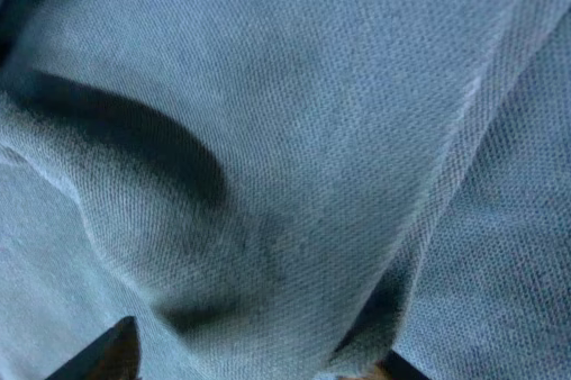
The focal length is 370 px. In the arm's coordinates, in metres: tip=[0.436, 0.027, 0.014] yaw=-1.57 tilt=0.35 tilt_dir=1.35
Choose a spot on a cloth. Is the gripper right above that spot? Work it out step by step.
Cloth: at (291, 179)
Where the gripper would land: (244, 335)
Error right in the picture ≈ 0.007 m
Error up in the picture ≈ 0.038 m
Picture right, in the arm's axes = (cos(yaw), sin(yaw)) = (cos(-1.57), sin(-1.57)) = (0.001, -1.000)
Picture up, in the arm's axes = (-sin(yaw), cos(yaw)) = (1.000, 0.001)
Move = error right · picture right + error up · picture up = 0.007 · (0.001, -1.000) + 0.038 · (1.000, 0.001) = (0.038, -0.007) m
Goal = tip + move = (0.436, 0.027) + (0.038, -0.007) = (0.474, 0.020) m
Distance to move = √(0.038² + (-0.007)²) = 0.039 m
Lined up (within 0.02 m)? 0.039 ≥ 0.02, so no
